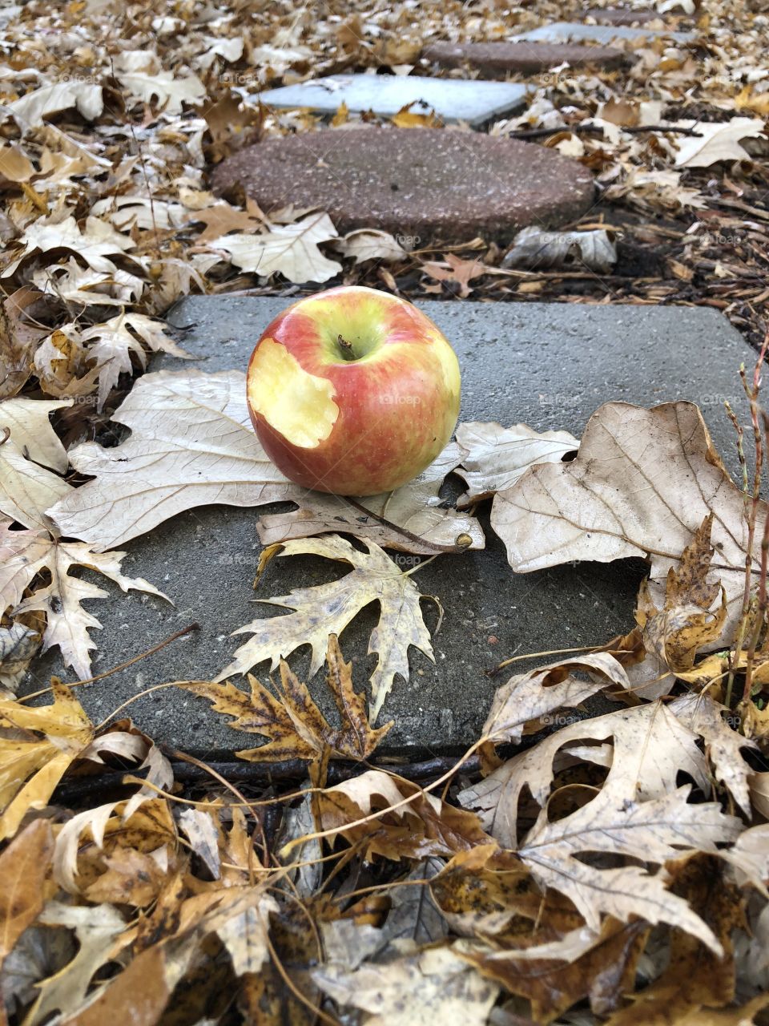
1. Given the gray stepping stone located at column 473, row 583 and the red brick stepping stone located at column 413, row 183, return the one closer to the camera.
The gray stepping stone.
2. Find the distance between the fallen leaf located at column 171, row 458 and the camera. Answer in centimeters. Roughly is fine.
46 cm.
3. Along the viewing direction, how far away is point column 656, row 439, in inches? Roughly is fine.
17 in.
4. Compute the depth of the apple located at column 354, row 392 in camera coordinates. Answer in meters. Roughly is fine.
0.41 m.
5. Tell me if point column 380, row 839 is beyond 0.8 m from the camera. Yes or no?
No.
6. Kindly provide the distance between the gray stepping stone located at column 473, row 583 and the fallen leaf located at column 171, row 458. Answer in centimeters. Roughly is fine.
14 cm.
